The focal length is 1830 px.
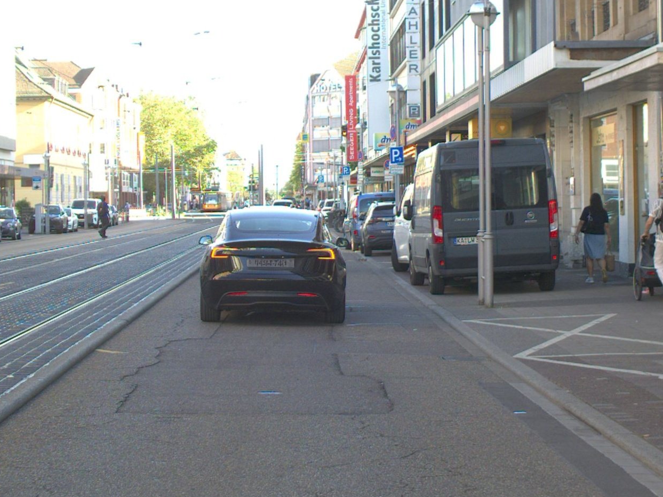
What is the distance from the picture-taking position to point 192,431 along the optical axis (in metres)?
12.0

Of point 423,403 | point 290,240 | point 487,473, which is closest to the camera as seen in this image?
point 487,473

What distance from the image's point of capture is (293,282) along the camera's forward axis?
2203cm

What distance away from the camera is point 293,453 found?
10.9 m

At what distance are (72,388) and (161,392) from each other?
0.81 m

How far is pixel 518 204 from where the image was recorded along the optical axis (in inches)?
1137

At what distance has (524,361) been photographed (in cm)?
1729

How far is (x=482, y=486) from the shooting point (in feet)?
31.9

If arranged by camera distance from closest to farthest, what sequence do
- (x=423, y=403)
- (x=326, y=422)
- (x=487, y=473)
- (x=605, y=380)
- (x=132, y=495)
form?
1. (x=132, y=495)
2. (x=487, y=473)
3. (x=326, y=422)
4. (x=423, y=403)
5. (x=605, y=380)

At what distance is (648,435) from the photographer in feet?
37.7

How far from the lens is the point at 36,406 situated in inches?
516

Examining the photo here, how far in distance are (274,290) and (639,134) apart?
13.2m

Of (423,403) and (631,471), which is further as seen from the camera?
(423,403)

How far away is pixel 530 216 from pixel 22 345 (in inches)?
510

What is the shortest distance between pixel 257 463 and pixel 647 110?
23539mm

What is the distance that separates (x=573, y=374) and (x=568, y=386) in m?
1.02

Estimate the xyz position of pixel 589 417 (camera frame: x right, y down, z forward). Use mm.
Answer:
(1808, 1175, 12875)

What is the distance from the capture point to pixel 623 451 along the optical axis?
11.2 metres

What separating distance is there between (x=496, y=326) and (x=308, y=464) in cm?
1123

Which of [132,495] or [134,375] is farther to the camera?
[134,375]

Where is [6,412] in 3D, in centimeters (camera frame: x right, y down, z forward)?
(-220, 110, 1232)

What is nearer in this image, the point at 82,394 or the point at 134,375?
the point at 82,394

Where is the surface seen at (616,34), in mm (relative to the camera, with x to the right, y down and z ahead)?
(5640, -4203, 36250)
